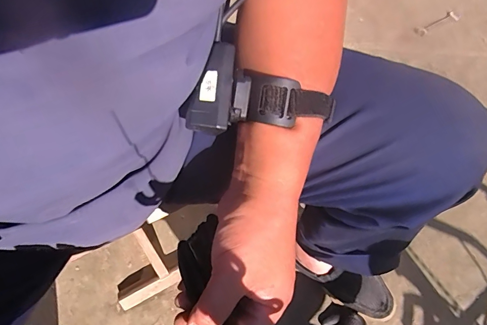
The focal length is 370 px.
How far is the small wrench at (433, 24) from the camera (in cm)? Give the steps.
Edge pixels: (414, 32), (457, 14)
Actual span parallel to the image plane ~ 13.7 cm
Apparent span = sqrt((457 - 414)**2 + (32 - 14)**2) = 47 px
Depth = focal length * actual span / apparent span = 370 * 13.7 / 47 = 107.9 cm
